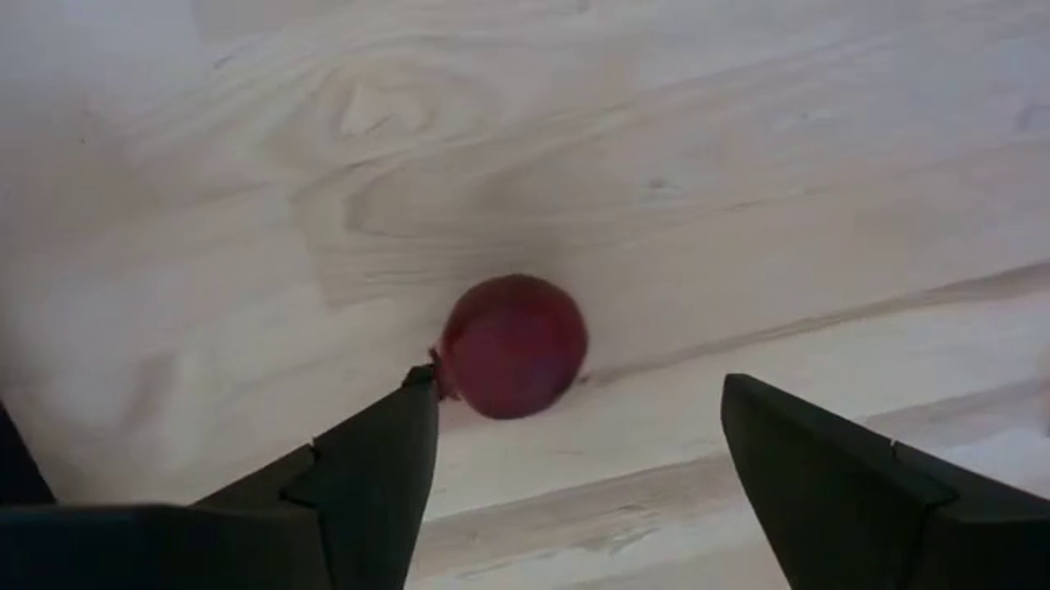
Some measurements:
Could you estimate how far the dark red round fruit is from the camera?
154 mm
